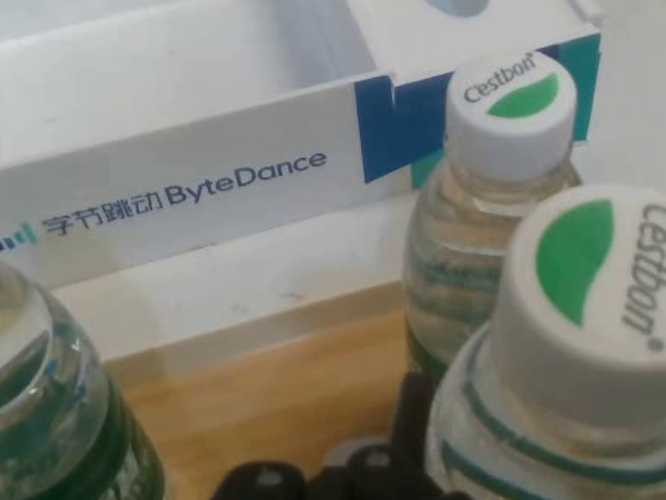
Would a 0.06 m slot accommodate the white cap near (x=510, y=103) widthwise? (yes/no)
Yes
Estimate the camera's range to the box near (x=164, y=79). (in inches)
~20.3 in
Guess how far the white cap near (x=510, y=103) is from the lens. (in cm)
~21.9 cm
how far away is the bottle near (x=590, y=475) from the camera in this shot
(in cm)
~13.6 cm
